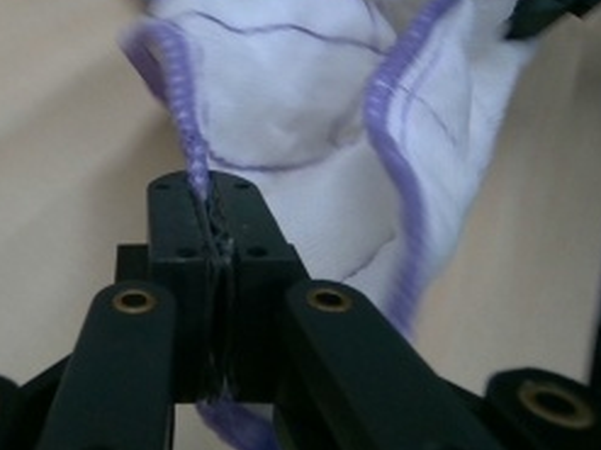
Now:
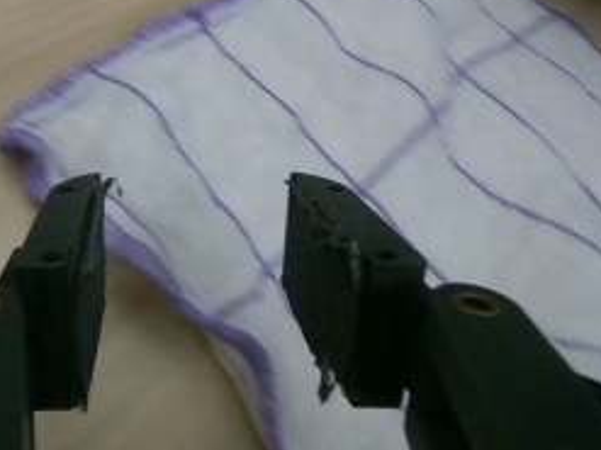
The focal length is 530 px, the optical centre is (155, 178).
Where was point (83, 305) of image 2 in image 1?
on the gripper
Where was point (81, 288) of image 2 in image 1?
on the gripper
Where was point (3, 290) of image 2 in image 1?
on the gripper
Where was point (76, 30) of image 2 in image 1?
out of view
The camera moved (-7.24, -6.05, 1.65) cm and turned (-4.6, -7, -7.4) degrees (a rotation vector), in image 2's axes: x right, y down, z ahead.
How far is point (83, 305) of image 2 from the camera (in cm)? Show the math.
In image 1: it moves with the camera, so can't triangulate
Depth: about 7.8 cm
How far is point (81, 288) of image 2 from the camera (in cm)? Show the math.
In image 1: it moves with the camera, so can't triangulate
Depth: about 7.6 cm
